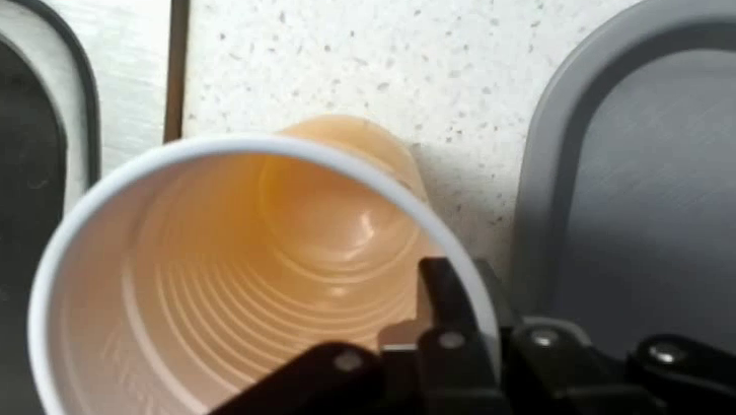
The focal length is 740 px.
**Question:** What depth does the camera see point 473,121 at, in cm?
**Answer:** 27.1 cm

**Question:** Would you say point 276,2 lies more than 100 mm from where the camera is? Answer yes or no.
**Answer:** yes

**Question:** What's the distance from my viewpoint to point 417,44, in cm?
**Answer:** 26.7 cm

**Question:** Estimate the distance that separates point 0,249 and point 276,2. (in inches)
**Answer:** 11.2 in

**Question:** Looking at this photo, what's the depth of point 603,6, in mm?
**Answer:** 257 mm

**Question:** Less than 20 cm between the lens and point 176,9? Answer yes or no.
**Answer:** no

